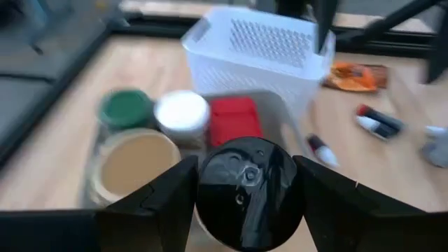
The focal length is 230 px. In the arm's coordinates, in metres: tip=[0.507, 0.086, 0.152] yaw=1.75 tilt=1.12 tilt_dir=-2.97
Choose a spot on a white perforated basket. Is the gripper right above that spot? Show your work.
White perforated basket: at (262, 45)
Where the gripper would land: (246, 167)
Offset right in the picture ≈ 0.058 m
Offset up in the picture ≈ 0.329 m
Picture right, in the arm's axes = (cos(yaw), sin(yaw)) = (cos(1.75), sin(1.75)) = (-0.178, 0.984)
Picture up, in the arm's axes = (-sin(yaw), cos(yaw)) = (-0.984, -0.178)
Move = offset right × picture right + offset up × picture up = 0.058 × (-0.178, 0.984) + 0.329 × (-0.984, -0.178) = (-0.334, -0.001) m
Goal = tip + move = (0.507, 0.086) + (-0.334, -0.001) = (0.173, 0.085) m
Distance to move = √((-0.334)² + (-0.001)²) = 0.334 m
Lined up (within 0.02 m)? 0.334 ≥ 0.02, so no
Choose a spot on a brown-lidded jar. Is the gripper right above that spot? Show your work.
Brown-lidded jar: at (136, 164)
Where the gripper would land: (246, 167)
Offset right in the picture ≈ -0.071 m
Offset up in the picture ≈ 0.028 m
Picture right, in the arm's axes = (cos(yaw), sin(yaw)) = (cos(1.75), sin(1.75)) = (-0.178, 0.984)
Picture up, in the arm's axes = (-sin(yaw), cos(yaw)) = (-0.984, -0.178)
Move = offset right × picture right + offset up × picture up = -0.071 × (-0.178, 0.984) + 0.028 × (-0.984, -0.178) = (-0.015, -0.075) m
Goal = tip + move = (0.507, 0.086) + (-0.015, -0.075) = (0.492, 0.011) m
Distance to move = √((-0.015)² + (-0.075)²) = 0.076 m
Lined up (within 0.02 m)? 0.076 ≥ 0.02, so no
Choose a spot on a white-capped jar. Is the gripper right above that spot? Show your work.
White-capped jar: at (181, 111)
Where the gripper would land: (246, 167)
Offset right in the picture ≈ -0.047 m
Offset up in the picture ≈ 0.079 m
Picture right, in the arm's axes = (cos(yaw), sin(yaw)) = (cos(1.75), sin(1.75)) = (-0.178, 0.984)
Picture up, in the arm's axes = (-sin(yaw), cos(yaw)) = (-0.984, -0.178)
Move = offset right × picture right + offset up × picture up = -0.047 × (-0.178, 0.984) + 0.079 × (-0.984, -0.178) = (-0.069, -0.060) m
Goal = tip + move = (0.507, 0.086) + (-0.069, -0.060) = (0.438, 0.026) m
Distance to move = √((-0.069)² + (-0.060)²) = 0.091 m
Lined up (within 0.02 m)? 0.091 ≥ 0.02, so no
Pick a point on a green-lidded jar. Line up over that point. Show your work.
Green-lidded jar: at (125, 110)
Where the gripper would land: (246, 167)
Offset right in the picture ≈ -0.094 m
Offset up in the picture ≈ 0.081 m
Picture right, in the arm's axes = (cos(yaw), sin(yaw)) = (cos(1.75), sin(1.75)) = (-0.178, 0.984)
Picture up, in the arm's axes = (-sin(yaw), cos(yaw)) = (-0.984, -0.178)
Move = offset right × picture right + offset up × picture up = -0.094 × (-0.178, 0.984) + 0.081 × (-0.984, -0.178) = (-0.063, -0.107) m
Goal = tip + move = (0.507, 0.086) + (-0.063, -0.107) = (0.444, -0.021) m
Distance to move = √((-0.063)² + (-0.107)²) = 0.124 m
Lined up before the move (within 0.02 m)? 0.124 ≥ 0.02, so no
